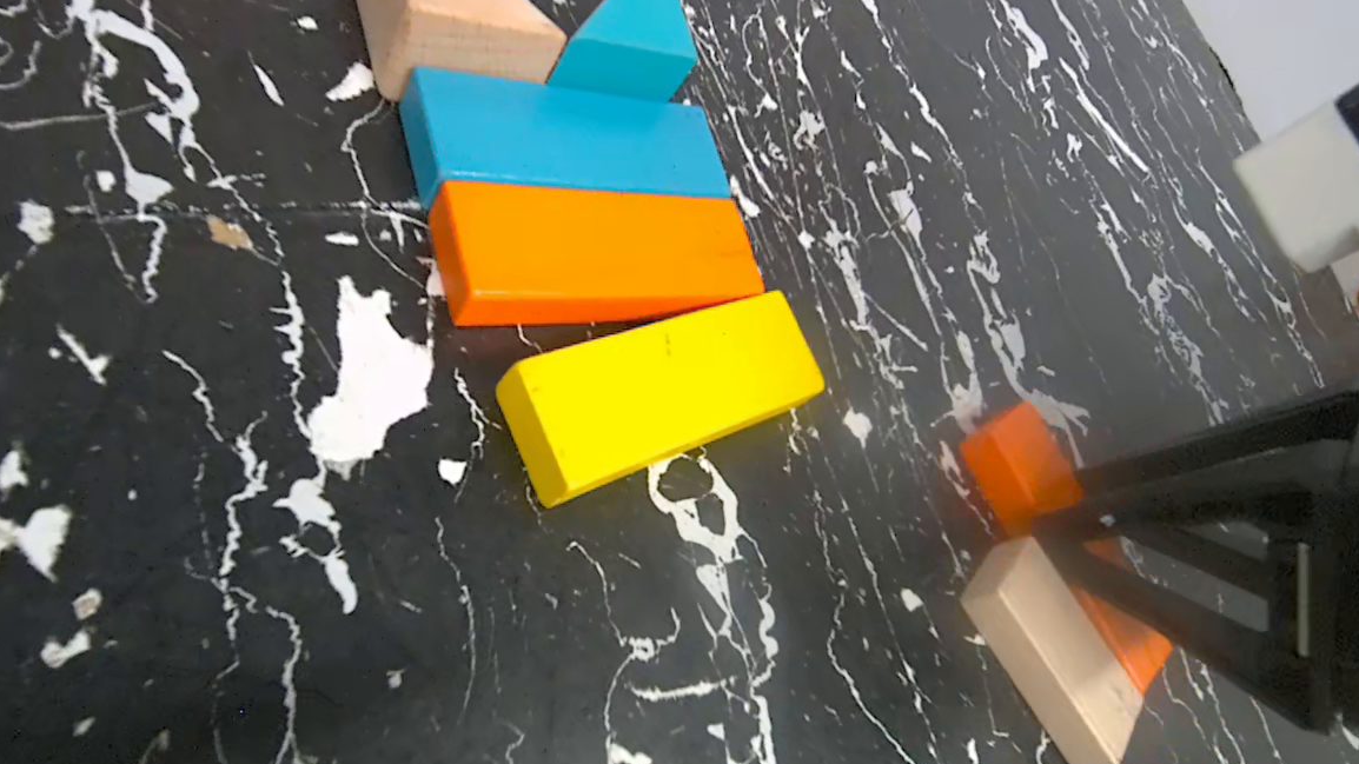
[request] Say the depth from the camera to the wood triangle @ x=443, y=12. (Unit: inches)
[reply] 7.1 in
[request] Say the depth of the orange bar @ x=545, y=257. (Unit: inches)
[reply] 7.4 in
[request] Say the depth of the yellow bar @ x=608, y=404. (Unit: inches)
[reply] 7.2 in
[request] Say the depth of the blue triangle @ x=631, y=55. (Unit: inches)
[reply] 8.2 in
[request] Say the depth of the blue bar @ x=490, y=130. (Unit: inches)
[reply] 7.6 in
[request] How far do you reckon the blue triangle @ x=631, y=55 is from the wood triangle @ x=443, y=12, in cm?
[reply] 5.2 cm
